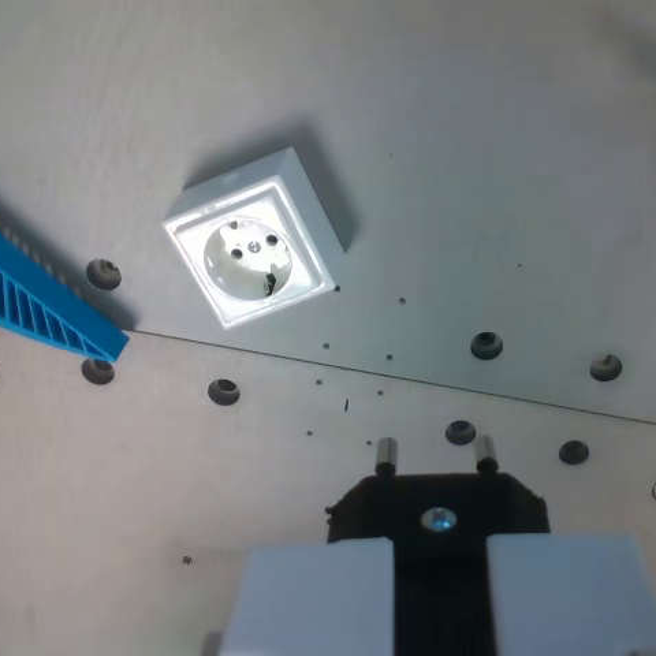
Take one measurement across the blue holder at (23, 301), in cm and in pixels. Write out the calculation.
True size ~ 3.2 cm
Edge pixels: (12, 330), (54, 279)
Size in pixels = sqrt((54 - 12)**2 + (330 - 279)**2) = 66 px
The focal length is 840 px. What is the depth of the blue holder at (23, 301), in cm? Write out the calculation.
Distance from the camera = focal length * true size / size in pixels = 840 * 3.2 / 66 = 40.7 cm
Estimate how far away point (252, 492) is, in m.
0.512
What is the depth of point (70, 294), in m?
0.439
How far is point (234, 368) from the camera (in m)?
0.472
